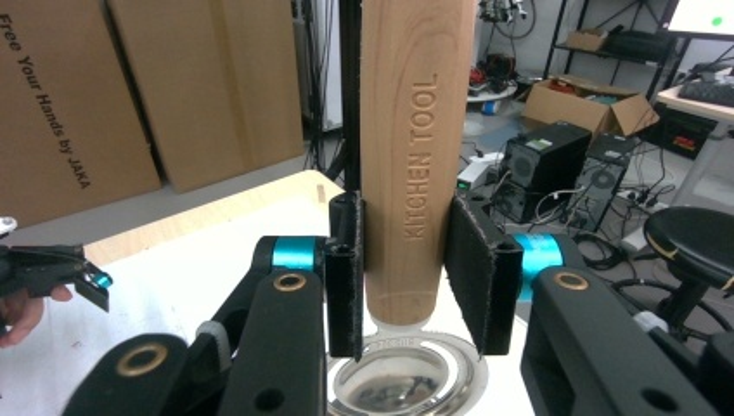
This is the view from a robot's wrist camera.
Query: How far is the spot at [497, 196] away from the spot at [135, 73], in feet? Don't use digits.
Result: five feet
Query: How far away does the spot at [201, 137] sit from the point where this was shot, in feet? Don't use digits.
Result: six feet
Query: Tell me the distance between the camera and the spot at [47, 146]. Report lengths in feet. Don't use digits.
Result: five feet
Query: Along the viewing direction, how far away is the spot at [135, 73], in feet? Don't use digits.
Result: five feet
